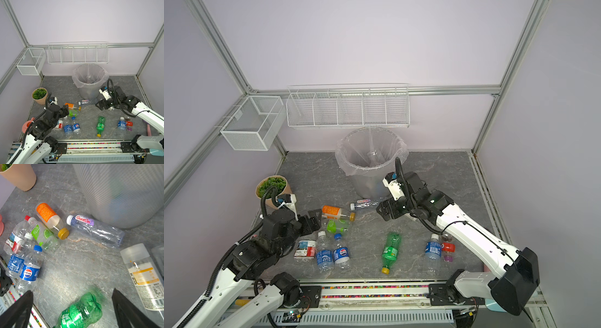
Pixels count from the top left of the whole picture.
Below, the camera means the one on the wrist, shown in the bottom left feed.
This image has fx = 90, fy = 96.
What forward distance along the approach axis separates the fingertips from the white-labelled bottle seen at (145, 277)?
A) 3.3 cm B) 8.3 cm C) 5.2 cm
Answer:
B)
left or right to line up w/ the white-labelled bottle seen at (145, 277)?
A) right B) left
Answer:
A)
